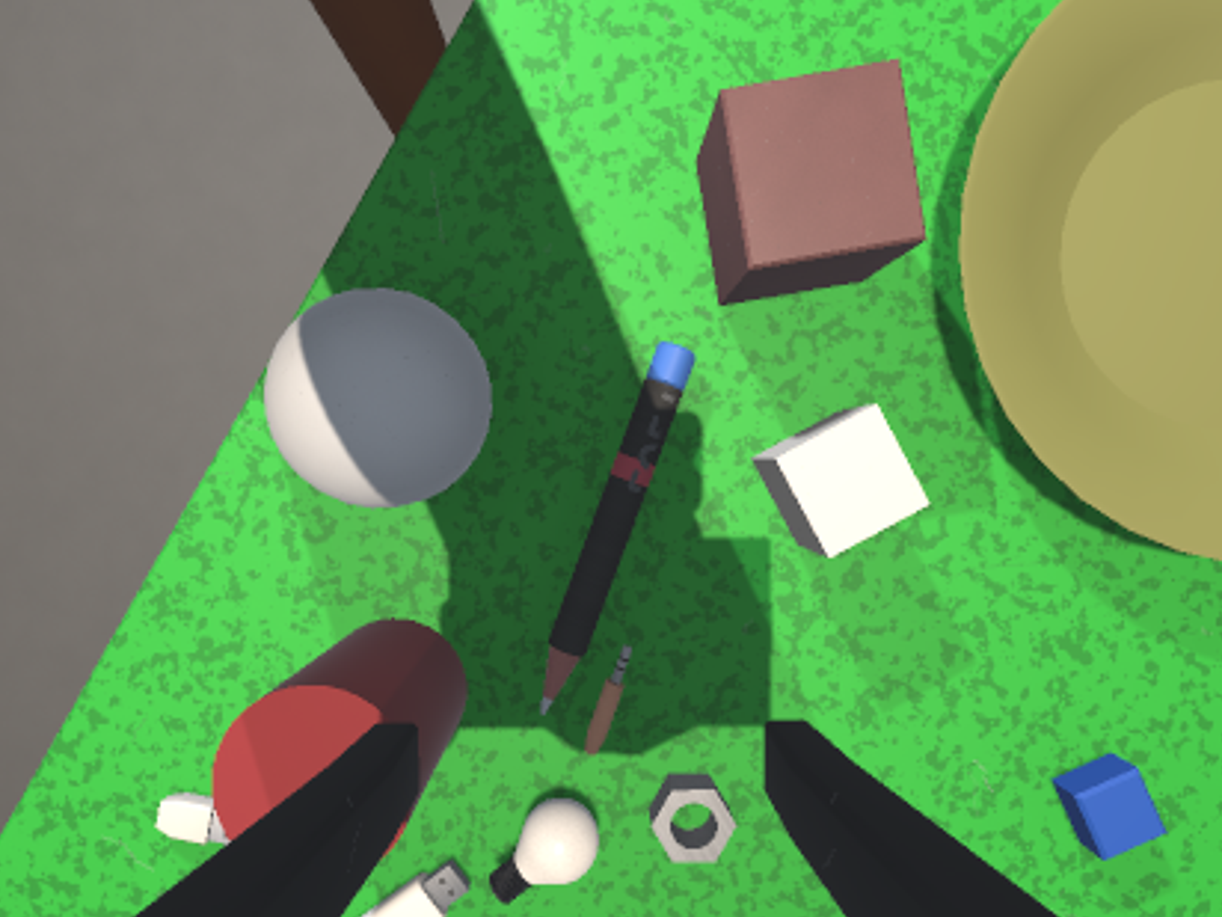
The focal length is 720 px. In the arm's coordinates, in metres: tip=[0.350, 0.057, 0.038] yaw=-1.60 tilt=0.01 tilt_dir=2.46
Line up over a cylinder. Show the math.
Cylinder: at (333, 713)
Where the gripper would land: (592, 611)
Error right in the image: about -0.067 m
Error up in the image: about -0.012 m
Image right, in the arm's axes = (cos(yaw), sin(yaw)) = (cos(-1.60), sin(-1.60)) = (-0.029, -1.000)
Image up, in the arm's axes = (-sin(yaw), cos(yaw)) = (1.000, -0.029)
Move = error right * image right + error up * image up = -0.067 * (-0.029, -1.000) + (-0.012) * (1.000, -0.029) = (-0.010, 0.067) m
New position = tip + move = (0.350, 0.057) + (-0.010, 0.067) = (0.340, 0.124) m
Length of the move = sqrt((-0.010)^2 + 0.067^2) = 0.068 m
Lined up before moving (within 0.02 m)? 0.068 >= 0.02, so no
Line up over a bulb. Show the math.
Bulb: at (550, 850)
Where the gripper would land: (592, 611)
Error right in the image: about -0.015 m
Error up in the image: about -0.076 m
Image right, in the arm's axes = (cos(yaw), sin(yaw)) = (cos(-1.60), sin(-1.60)) = (-0.029, -1.000)
Image up, in the arm's axes = (-sin(yaw), cos(yaw)) = (1.000, -0.029)
Move = error right * image right + error up * image up = -0.015 * (-0.029, -1.000) + (-0.076) * (1.000, -0.029) = (-0.076, 0.017) m
New position = tip + move = (0.350, 0.057) + (-0.076, 0.017) = (0.274, 0.074) m
Length of the move = sqrt((-0.076)^2 + 0.017^2) = 0.078 m
Lined up before moving (within 0.02 m)? 0.078 >= 0.02, so no
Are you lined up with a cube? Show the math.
Cube: at (840, 479)
Where the gripper would land: (592, 611)
Error right in the image: about 0.079 m
Error up in the image: about 0.046 m
Image right, in the arm's axes = (cos(yaw), sin(yaw)) = (cos(-1.60), sin(-1.60)) = (-0.029, -1.000)
Image up, in the arm's axes = (-sin(yaw), cos(yaw)) = (1.000, -0.029)
Move = error right * image right + error up * image up = 0.079 * (-0.029, -1.000) + 0.046 * (1.000, -0.029) = (0.044, -0.080) m
New position = tip + move = (0.350, 0.057) + (0.044, -0.080) = (0.394, -0.023) m
Length of the move = sqrt(0.044^2 + (-0.080)^2) = 0.091 m
Lined up (within 0.02 m)? 0.091 >= 0.02, so no
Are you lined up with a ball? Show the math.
Ball: at (378, 399)
Where the gripper would land: (592, 611)
Error right in the image: about -0.056 m
Error up in the image: about 0.069 m
Image right, in the arm's axes = (cos(yaw), sin(yaw)) = (cos(-1.60), sin(-1.60)) = (-0.029, -1.000)
Image up, in the arm's axes = (-sin(yaw), cos(yaw)) = (1.000, -0.029)
Move = error right * image right + error up * image up = -0.056 * (-0.029, -1.000) + 0.069 * (1.000, -0.029) = (0.071, 0.054) m
New position = tip + move = (0.350, 0.057) + (0.071, 0.054) = (0.421, 0.111) m
Length of the move = sqrt(0.071^2 + 0.054^2) = 0.089 m
Lined up (within 0.02 m)? 0.089 >= 0.02, so no
